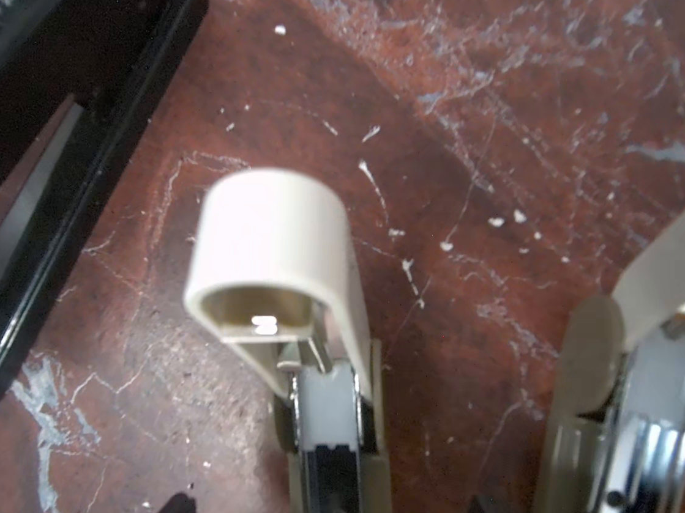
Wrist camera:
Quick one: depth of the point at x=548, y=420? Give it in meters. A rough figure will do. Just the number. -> 0.11
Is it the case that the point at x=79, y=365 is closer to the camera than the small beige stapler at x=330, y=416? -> no
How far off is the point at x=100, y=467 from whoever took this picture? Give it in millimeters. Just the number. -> 125
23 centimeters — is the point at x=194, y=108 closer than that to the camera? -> yes
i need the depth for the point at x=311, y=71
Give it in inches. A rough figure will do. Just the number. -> 5
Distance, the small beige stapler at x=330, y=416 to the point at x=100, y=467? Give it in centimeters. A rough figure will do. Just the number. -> 8
